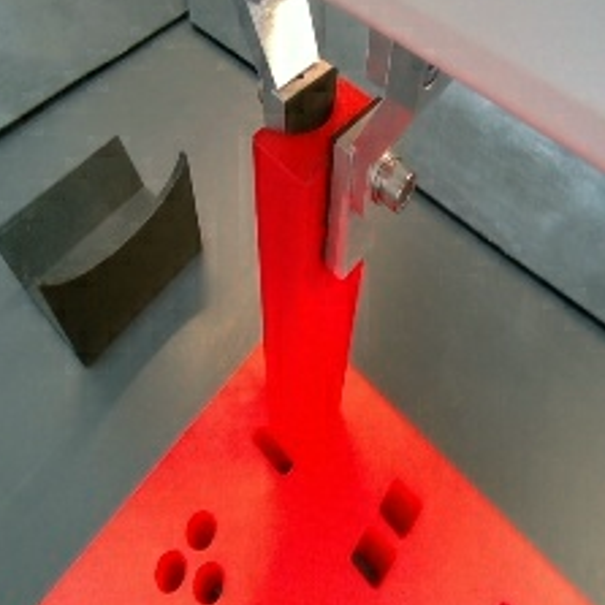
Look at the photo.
Query: Could you tell me how far apart the spot at pixel column 484, row 394 and the spot at pixel column 278, row 17 really are? Tell me briefly.
Result: About 26.6 cm, straight-line.
Query: Which is further into the scene, the spot at pixel column 101, row 229 or the spot at pixel column 278, row 17? Tell me briefly.
Result: The spot at pixel column 101, row 229 sits farther back.
Query: What is the depth value of the spot at pixel column 169, row 272? Tell me briefly.
Result: About 34.5 cm.
Query: Which one is farther, camera-wise: the spot at pixel column 392, row 354 or the spot at pixel column 166, row 174? Tell me briefly.
Result: the spot at pixel column 166, row 174
Query: Depth estimate for the spot at pixel column 484, row 394, please. Tell me briefly.
Result: Estimated at 31.7 cm.
